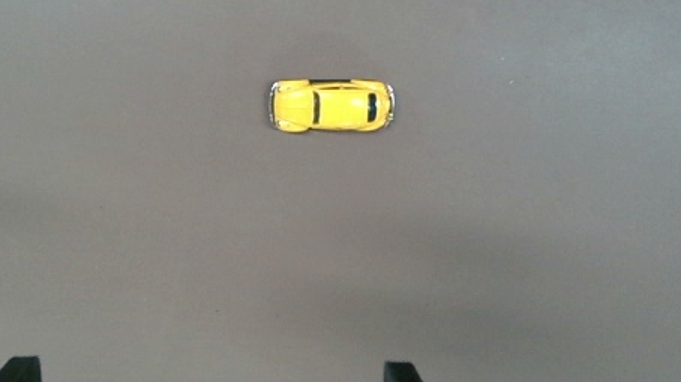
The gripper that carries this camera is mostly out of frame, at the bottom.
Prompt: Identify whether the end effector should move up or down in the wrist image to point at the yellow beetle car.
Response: up

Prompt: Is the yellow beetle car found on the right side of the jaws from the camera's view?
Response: Yes

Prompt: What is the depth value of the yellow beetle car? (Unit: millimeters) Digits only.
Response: 519

